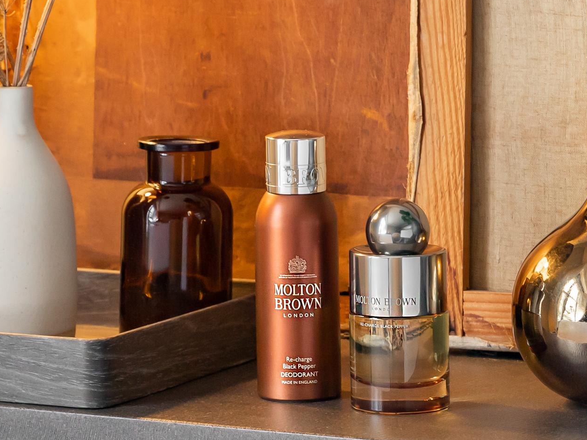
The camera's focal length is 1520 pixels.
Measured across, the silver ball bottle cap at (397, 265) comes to 5.8 cm.
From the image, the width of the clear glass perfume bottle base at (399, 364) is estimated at 6.0 cm.
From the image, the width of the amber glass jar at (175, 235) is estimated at 7.5 cm.
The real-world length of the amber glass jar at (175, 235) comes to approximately 12.4 cm.
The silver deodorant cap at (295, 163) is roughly 3.7 cm across.
